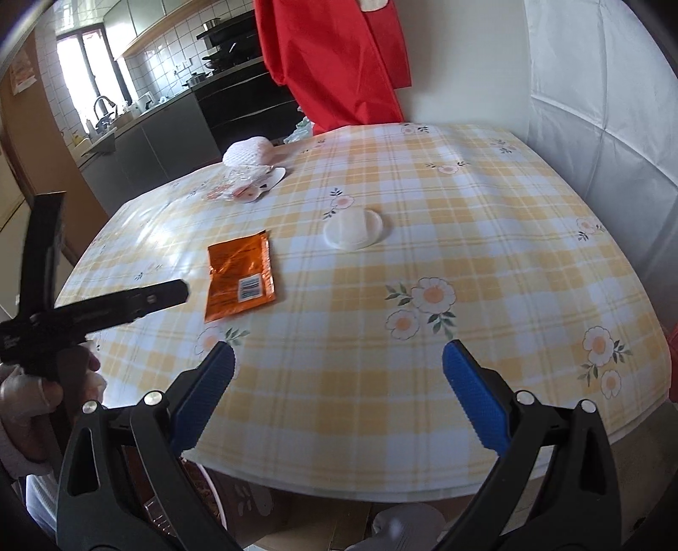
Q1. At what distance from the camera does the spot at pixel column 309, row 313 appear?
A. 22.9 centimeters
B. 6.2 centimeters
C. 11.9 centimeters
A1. A

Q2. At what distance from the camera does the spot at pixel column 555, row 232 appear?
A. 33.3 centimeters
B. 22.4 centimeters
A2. B

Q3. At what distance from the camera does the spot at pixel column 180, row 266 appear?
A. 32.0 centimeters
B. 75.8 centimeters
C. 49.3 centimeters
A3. A

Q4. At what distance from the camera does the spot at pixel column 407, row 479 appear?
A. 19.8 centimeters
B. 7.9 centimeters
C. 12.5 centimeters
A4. C

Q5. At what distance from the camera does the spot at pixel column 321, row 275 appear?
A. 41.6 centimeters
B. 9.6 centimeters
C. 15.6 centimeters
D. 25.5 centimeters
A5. D

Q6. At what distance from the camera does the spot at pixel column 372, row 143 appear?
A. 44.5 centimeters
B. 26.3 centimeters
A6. A

